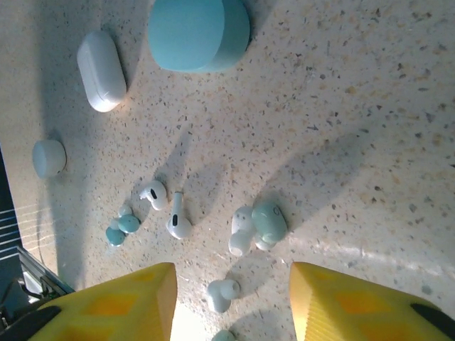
If the pale earbud at (244, 230) should be pushed toward the white earbud at (153, 192), do the fingers go on its right or left side in the camera image?
right
In a frame centered on the pale earbud at (244, 230) with image x pointing right, is the x coordinate of the white earbud at (153, 192) positive or negative?
negative
